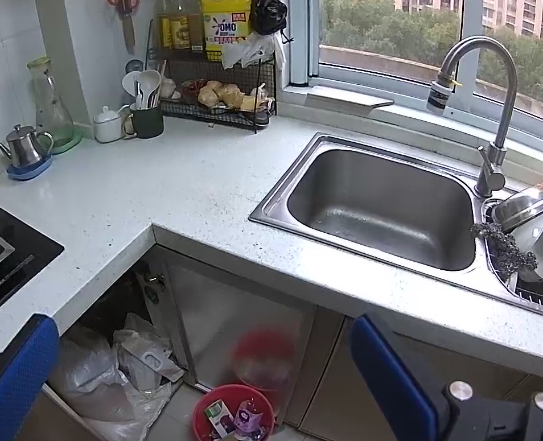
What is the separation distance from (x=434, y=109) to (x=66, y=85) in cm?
90.8

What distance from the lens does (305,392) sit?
0.761 meters

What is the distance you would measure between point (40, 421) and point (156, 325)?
1.431 feet

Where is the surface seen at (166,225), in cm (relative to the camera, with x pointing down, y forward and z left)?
(0.9, 58.2, 18.1)

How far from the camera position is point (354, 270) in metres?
0.519

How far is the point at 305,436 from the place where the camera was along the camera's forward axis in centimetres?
94.3

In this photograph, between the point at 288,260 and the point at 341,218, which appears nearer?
the point at 288,260

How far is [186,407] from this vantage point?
992 millimetres

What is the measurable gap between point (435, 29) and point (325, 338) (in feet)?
2.685

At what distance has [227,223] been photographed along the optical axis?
1.940 ft

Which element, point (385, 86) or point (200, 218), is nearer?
point (200, 218)

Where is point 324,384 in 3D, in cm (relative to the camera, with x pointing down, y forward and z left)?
(35.3, 69.3, -12.6)

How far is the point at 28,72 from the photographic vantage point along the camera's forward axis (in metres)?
0.713

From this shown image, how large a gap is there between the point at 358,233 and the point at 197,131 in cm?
49.5

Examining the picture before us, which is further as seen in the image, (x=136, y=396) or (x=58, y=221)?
(x=136, y=396)

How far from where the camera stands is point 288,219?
0.610 meters

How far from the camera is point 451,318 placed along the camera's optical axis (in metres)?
0.444

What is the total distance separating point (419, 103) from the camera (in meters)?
0.864

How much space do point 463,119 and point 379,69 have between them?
0.906ft

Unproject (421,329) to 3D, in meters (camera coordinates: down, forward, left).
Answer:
(0.155, 0.456, -0.223)

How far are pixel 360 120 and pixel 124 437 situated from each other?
109.0cm
